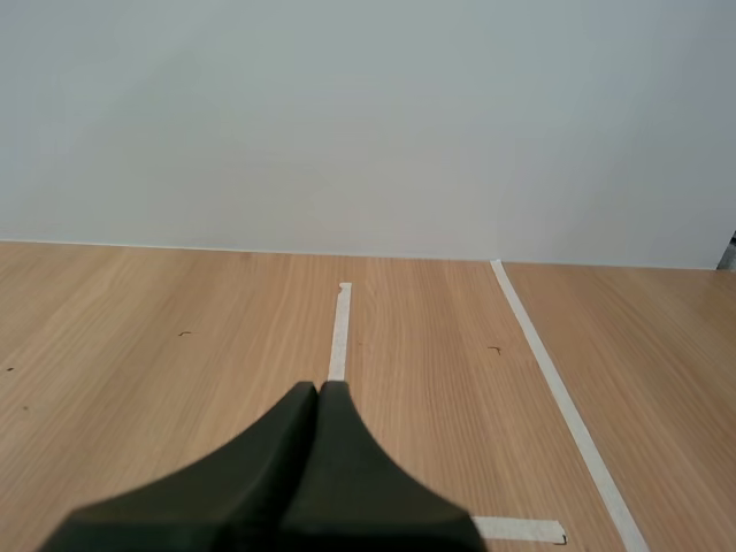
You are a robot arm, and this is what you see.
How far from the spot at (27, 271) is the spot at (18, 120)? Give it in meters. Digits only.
0.145

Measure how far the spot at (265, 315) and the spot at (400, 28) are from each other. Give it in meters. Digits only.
0.275

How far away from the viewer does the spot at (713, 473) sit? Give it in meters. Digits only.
0.273

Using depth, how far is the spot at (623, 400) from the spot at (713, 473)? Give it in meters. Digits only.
0.065

